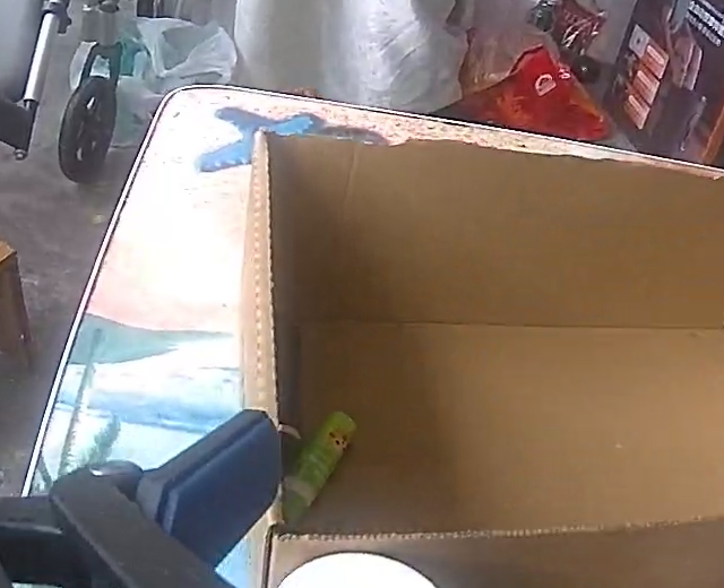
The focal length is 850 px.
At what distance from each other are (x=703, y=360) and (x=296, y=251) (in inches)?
9.76

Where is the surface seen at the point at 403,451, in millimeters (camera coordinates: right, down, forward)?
(18, 74, 391)

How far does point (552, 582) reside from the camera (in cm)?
25.8

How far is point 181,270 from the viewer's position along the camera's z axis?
1.540ft

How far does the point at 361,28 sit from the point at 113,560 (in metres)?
1.37

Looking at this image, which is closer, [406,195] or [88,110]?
[406,195]

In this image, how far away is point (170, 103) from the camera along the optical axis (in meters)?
0.60

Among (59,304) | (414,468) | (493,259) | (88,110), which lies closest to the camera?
(414,468)

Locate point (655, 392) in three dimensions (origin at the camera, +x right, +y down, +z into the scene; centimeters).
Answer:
(16.1, 5.7, 44.6)

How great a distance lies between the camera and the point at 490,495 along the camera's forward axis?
0.38 meters

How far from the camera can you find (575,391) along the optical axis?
44.0 centimetres

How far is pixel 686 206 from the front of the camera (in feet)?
1.42

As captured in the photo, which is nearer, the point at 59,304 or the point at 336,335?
the point at 336,335

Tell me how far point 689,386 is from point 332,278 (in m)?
0.21

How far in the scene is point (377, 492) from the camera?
1.212 feet

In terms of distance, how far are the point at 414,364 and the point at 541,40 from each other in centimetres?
139.4

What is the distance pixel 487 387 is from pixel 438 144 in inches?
5.05

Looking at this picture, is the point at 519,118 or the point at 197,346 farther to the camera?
the point at 519,118

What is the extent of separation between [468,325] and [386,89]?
1.03m

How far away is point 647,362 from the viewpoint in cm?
46.6

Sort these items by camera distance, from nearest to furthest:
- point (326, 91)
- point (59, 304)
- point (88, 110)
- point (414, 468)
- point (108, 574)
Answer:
1. point (108, 574)
2. point (414, 468)
3. point (59, 304)
4. point (88, 110)
5. point (326, 91)

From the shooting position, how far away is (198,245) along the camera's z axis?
1.607ft

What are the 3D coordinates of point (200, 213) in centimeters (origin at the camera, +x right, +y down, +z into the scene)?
(-10.0, -4.8, 51.1)
